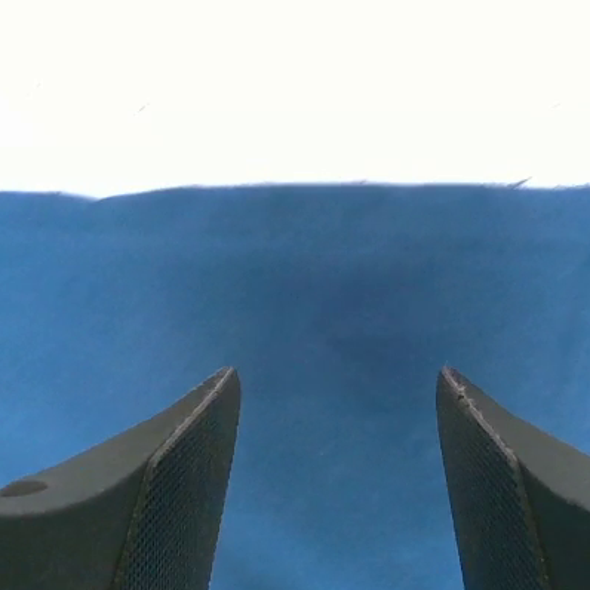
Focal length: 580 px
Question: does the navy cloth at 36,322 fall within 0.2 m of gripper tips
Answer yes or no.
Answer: Yes.

